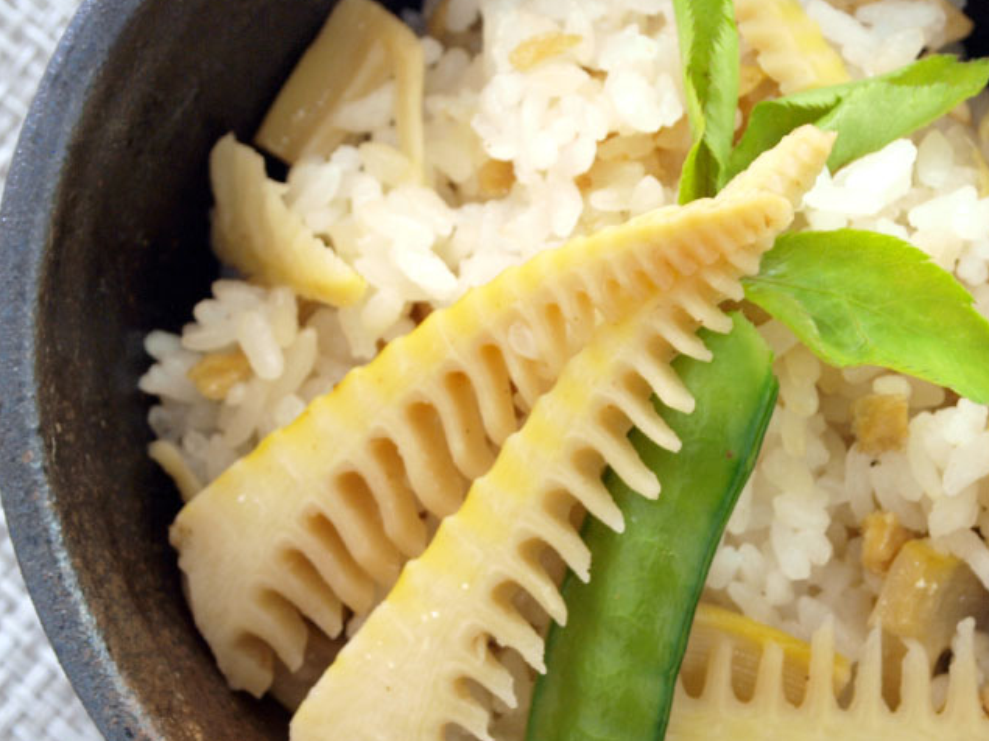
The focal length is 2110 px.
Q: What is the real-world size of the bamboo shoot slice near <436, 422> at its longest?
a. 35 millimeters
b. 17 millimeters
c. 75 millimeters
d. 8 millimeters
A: c.
